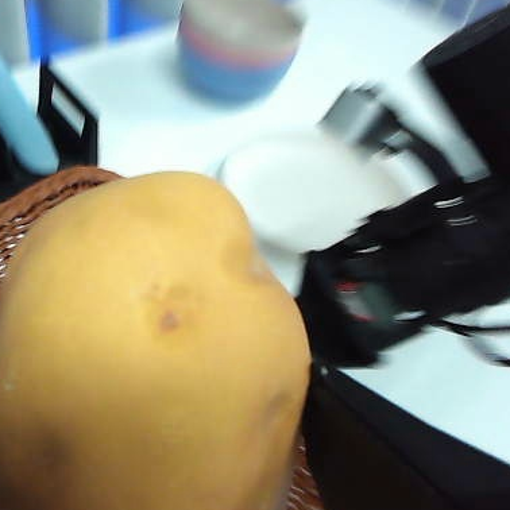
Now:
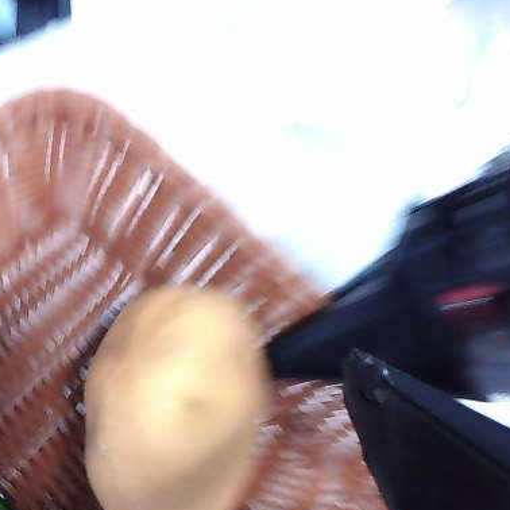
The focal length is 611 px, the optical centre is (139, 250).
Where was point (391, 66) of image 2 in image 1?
[341, 212]
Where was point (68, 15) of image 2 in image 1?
[95, 166]
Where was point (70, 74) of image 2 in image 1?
hidden
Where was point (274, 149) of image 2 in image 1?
hidden
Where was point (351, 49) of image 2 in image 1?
[310, 199]
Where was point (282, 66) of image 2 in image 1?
[257, 208]
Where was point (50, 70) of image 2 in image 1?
hidden
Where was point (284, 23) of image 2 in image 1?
[258, 178]
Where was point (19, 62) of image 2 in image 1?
hidden
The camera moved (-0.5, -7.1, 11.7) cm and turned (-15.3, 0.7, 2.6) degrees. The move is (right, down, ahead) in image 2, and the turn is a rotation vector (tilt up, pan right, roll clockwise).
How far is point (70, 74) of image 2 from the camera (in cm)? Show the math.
In image 1: hidden, so can't triangulate
Depth by eye ≈ 50.6 cm
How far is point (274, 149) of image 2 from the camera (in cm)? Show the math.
In image 1: hidden, so can't triangulate
Depth by eye ≈ 47.7 cm
